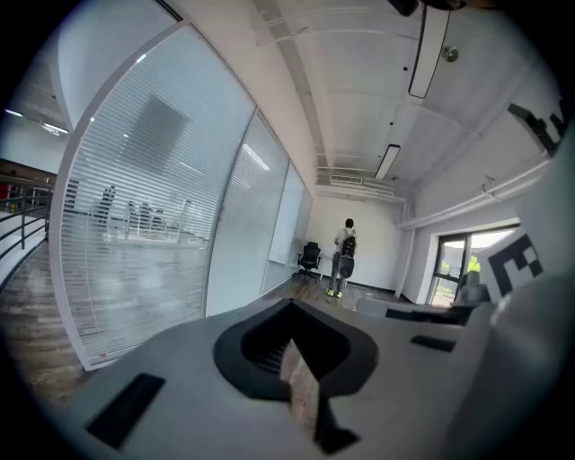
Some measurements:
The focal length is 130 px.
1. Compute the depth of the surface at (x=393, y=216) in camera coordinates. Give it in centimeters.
386.8 cm
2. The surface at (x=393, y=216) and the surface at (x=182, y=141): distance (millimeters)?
5296 mm
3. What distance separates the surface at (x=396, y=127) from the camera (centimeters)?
182.2 cm
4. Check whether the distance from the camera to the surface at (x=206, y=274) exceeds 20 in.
yes
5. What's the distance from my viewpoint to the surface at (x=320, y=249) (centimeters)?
402.3 cm
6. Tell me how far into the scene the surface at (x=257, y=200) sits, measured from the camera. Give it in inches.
68.3 in
